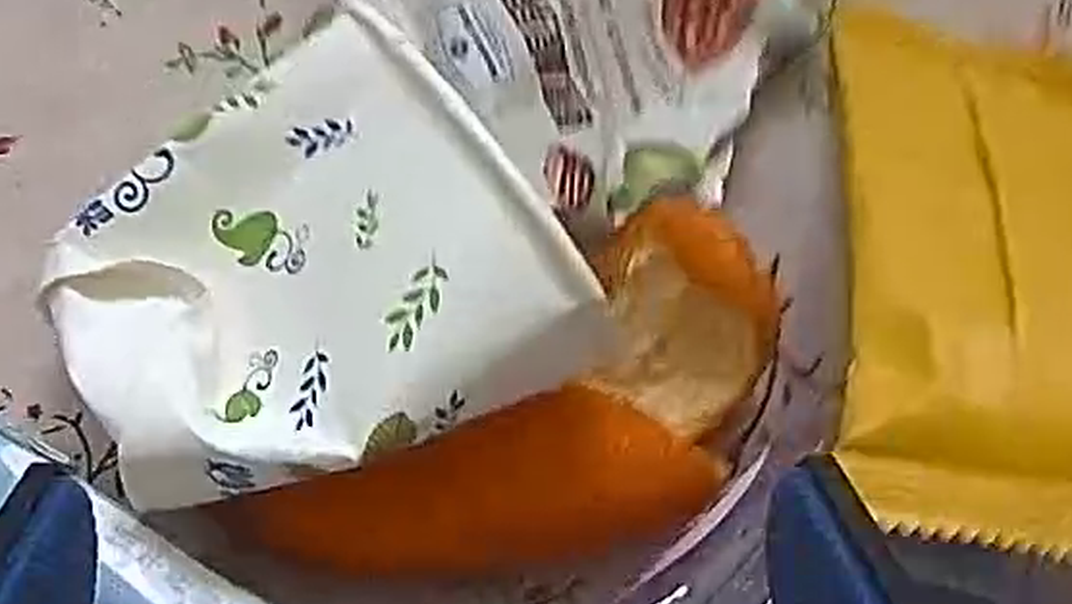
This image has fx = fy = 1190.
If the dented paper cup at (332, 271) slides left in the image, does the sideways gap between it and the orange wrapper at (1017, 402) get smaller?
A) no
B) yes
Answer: A) no
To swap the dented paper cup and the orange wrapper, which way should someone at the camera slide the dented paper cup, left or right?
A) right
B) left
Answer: A) right
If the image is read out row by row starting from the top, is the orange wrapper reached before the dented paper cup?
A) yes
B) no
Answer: B) no
